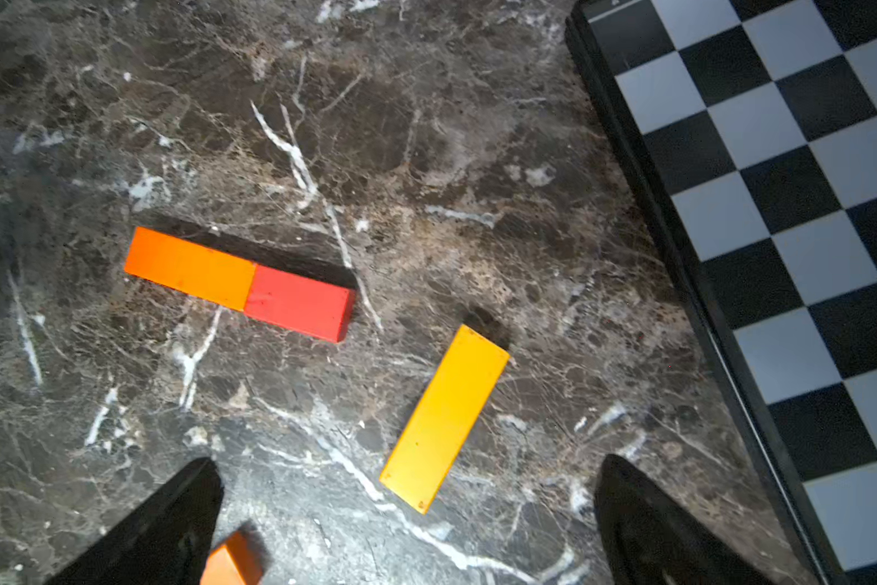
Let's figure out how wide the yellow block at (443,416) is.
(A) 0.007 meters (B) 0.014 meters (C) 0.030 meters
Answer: (C) 0.030 meters
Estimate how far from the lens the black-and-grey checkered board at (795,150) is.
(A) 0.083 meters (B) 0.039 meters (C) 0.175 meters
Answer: (C) 0.175 meters
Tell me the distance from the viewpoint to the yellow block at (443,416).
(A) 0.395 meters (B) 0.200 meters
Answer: (B) 0.200 meters
